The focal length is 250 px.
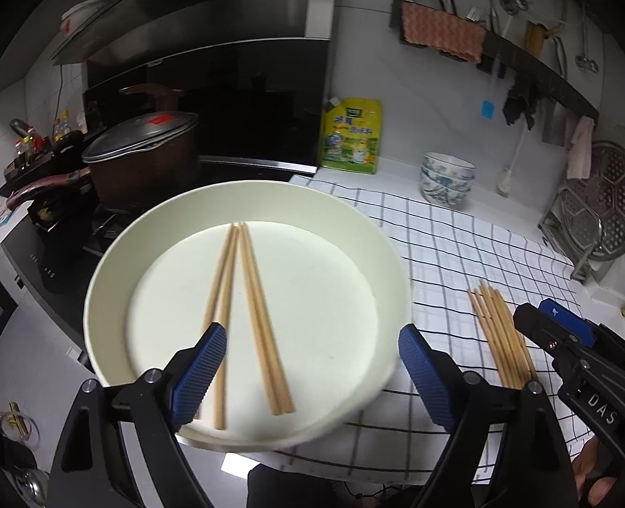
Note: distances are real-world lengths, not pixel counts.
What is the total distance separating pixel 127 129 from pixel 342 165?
44.4 centimetres

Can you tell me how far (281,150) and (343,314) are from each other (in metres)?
0.419

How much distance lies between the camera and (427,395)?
7.6cm

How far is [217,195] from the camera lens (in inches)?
11.57

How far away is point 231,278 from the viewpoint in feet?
0.823

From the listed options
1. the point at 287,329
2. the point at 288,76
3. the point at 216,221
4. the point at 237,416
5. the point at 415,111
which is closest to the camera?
the point at 237,416

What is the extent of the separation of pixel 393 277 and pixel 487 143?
1.659ft

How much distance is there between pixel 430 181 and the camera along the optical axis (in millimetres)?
438

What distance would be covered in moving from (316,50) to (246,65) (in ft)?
0.492

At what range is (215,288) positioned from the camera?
0.772 feet

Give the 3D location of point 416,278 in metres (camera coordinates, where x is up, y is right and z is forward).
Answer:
(-0.032, 0.139, 0.311)

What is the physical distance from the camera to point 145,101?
1.543ft

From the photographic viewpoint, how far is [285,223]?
1.071ft

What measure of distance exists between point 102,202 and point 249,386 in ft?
1.069

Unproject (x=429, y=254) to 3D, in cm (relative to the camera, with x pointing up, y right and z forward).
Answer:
(0.0, 17.9, 35.1)

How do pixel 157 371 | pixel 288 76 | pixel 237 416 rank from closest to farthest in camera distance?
pixel 157 371, pixel 237 416, pixel 288 76

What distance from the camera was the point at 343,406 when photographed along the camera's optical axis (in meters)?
0.151

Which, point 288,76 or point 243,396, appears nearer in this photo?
point 243,396

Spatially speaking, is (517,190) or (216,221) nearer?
(216,221)

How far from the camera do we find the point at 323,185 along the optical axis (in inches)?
17.89

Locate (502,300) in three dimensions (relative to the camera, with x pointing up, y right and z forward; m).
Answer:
(-0.067, 0.282, 0.285)

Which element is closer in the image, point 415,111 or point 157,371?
point 157,371

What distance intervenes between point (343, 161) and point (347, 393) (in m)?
0.487
